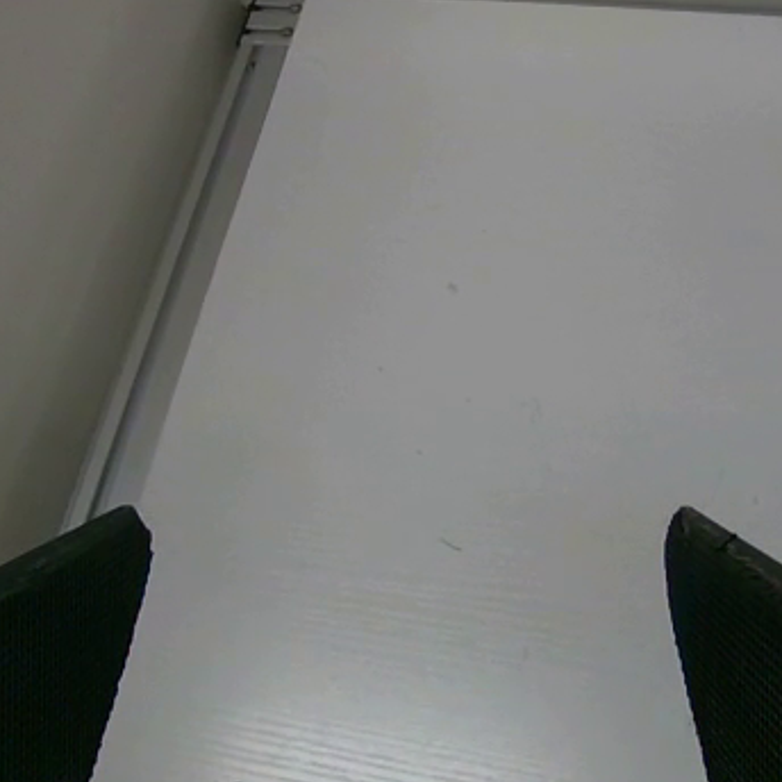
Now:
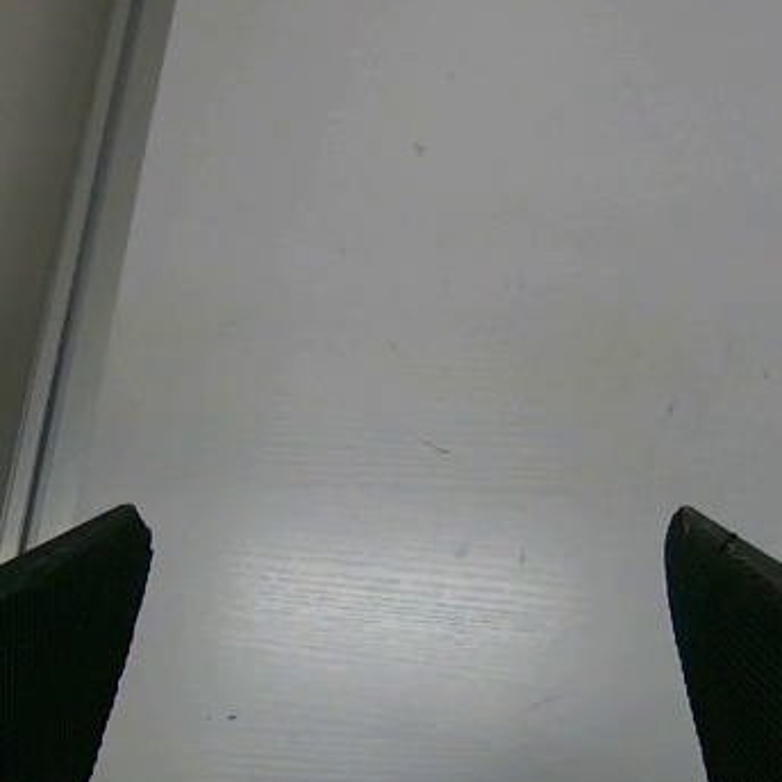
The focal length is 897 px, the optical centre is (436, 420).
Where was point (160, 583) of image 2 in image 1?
[180, 655]
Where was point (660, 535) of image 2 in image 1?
[653, 641]
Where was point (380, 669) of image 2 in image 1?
[381, 751]
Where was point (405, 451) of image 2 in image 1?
[420, 549]
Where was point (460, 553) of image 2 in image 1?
[464, 646]
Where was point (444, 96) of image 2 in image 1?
[475, 249]
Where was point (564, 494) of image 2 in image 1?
[565, 598]
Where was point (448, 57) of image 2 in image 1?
[481, 218]
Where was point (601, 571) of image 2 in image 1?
[596, 672]
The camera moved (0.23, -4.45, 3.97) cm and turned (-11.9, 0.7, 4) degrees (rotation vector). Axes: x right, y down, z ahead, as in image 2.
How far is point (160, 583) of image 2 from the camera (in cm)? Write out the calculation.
Same point in image 1: (180, 655)
Lens distortion: small
Corrected for the turn = (180, 655) rotated by (11.9, -0.7, -4) degrees = (187, 481)
Disparity in y = 481 − 583 = -102 px
Pixels from centre = 481 − 420 = 61 px
Depth = (focal length × move down − pixels from centre × move ahead) / disparity = (897 × (-4.45) − 61 × 3.97) / (-102) = (-3991.65 − 242.17) / (-102) = -4233.82 / (-102) = 41.5 cm
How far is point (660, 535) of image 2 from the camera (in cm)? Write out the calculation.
Same point in image 1: (653, 641)
Lens distortion: small
Corrected for the turn = (653, 641) rotated by (11.9, -0.7, -4) degrees = (644, 436)
Disparity in y = 436 − 535 = -99 px
Pixels from centre = 436 − 420 = 16 px
Depth = (focal length × move down − pixels from centre × move ahead) / disparity = (897 × (-4.45) − 16 × 3.97) / (-99) = (-3991.65 − 63.52) / (-99) = -4055.17 / (-99) = 41.0 cm
